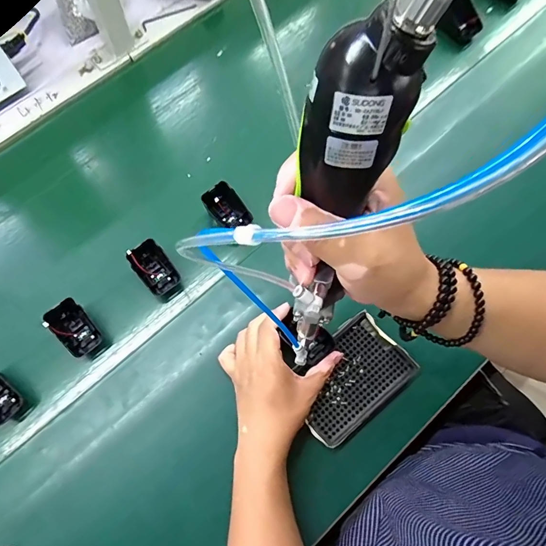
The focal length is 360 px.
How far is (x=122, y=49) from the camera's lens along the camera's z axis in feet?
1.997

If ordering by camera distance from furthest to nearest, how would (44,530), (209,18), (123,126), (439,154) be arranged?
(123,126), (209,18), (439,154), (44,530)

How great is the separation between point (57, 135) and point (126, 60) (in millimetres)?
223

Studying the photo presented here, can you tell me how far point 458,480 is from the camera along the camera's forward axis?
35.7cm

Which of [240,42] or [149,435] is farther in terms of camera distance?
[240,42]

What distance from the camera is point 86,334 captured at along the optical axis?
42.9cm

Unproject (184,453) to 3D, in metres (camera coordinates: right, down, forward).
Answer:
(-0.103, 0.210, 0.393)

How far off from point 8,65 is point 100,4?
16.5 cm

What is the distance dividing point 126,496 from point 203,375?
0.511 ft

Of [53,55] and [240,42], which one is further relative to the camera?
[240,42]

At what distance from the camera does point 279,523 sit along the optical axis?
1.059ft

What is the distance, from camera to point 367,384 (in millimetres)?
428

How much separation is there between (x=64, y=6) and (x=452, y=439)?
2.932ft

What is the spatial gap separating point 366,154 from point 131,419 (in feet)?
1.244

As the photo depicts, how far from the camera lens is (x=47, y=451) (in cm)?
38.0

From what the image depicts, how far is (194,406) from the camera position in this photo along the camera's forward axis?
415 mm

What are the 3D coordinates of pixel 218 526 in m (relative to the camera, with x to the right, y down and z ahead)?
(-0.060, 0.279, 0.369)

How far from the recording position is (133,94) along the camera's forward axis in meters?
0.739

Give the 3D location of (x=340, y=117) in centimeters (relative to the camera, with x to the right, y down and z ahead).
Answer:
(2.8, -6.6, 16.8)

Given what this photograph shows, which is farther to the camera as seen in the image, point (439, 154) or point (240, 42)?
point (240, 42)

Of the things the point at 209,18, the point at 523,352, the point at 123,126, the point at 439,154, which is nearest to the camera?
the point at 523,352

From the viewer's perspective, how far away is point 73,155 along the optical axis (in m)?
0.750

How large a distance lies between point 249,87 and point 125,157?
30.4 cm
